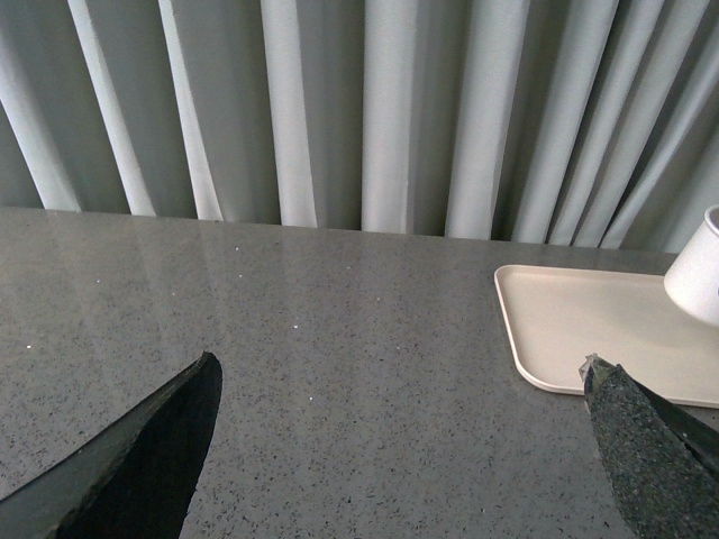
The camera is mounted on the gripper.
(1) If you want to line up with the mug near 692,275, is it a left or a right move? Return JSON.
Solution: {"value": "right"}
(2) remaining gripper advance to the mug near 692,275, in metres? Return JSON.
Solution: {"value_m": 0.264}
